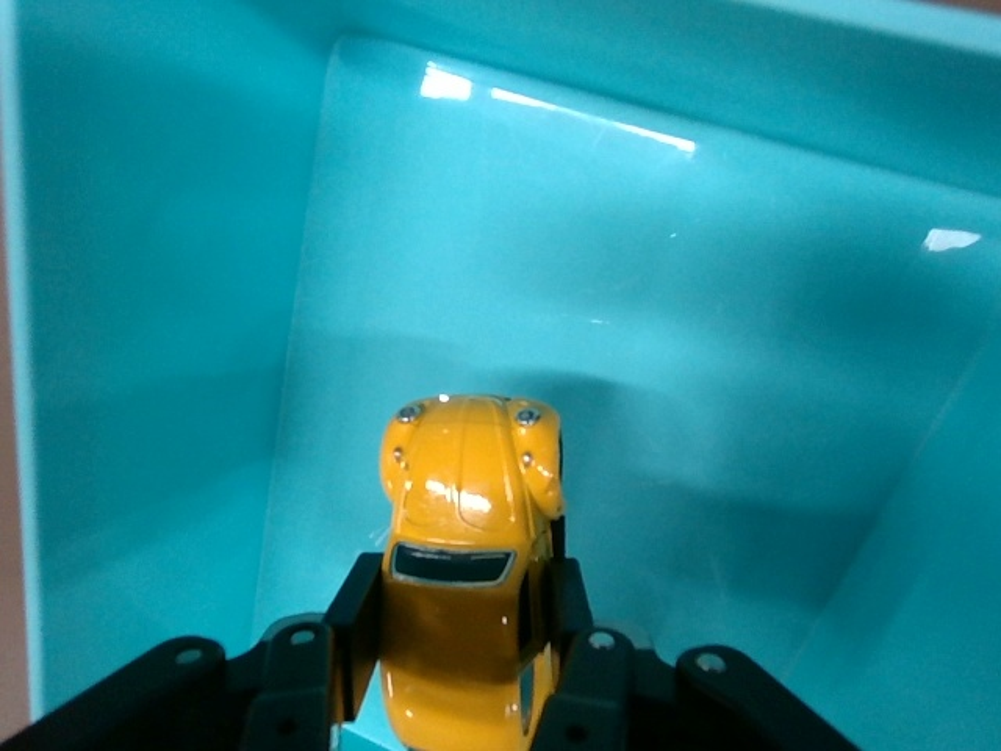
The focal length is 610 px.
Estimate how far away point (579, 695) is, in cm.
9.4
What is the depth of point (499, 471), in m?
0.143
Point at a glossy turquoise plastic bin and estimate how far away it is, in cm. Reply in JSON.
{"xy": [141, 313], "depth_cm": 15.9}
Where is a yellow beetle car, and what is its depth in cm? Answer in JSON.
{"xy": [463, 548], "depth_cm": 14.2}
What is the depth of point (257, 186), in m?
0.185
